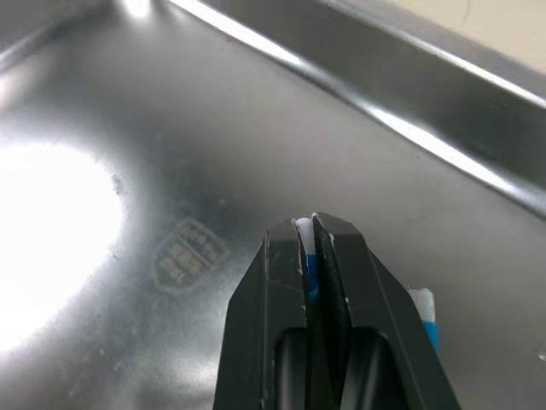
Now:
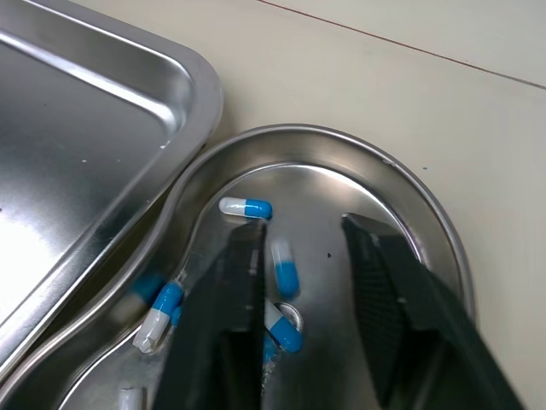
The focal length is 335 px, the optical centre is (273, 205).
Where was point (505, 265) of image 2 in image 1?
out of view
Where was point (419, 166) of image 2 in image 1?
out of view
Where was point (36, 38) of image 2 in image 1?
[368, 84]
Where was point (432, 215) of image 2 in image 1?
out of view
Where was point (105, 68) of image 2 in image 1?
[511, 160]
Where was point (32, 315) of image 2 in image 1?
out of view
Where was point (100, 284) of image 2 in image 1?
out of view
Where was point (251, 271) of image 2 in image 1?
on the gripper
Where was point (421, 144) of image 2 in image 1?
out of view
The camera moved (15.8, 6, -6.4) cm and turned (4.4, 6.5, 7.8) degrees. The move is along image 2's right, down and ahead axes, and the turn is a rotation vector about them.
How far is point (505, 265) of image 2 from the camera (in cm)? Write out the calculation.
Same point in image 1: out of view, so can't triangulate
Estimated depth ≈ 12.6 cm
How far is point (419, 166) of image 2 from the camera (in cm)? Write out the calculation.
Same point in image 1: out of view, so can't triangulate
Estimated depth ≈ 15.2 cm
